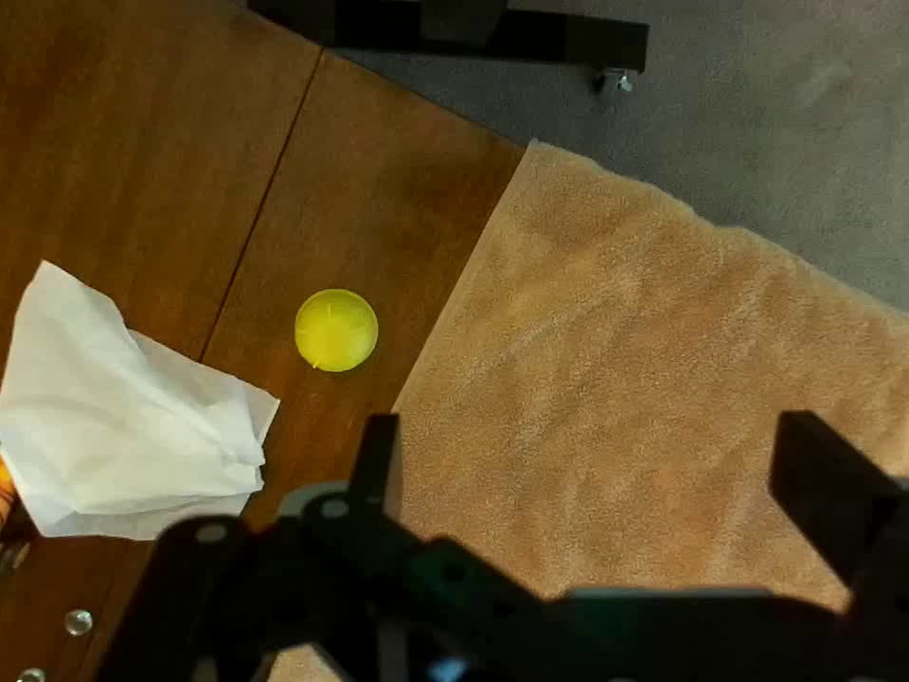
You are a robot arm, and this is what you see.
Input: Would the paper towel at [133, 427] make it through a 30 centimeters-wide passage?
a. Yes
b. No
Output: a. Yes
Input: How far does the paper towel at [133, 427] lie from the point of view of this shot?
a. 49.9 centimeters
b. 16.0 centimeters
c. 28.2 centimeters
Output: a. 49.9 centimeters
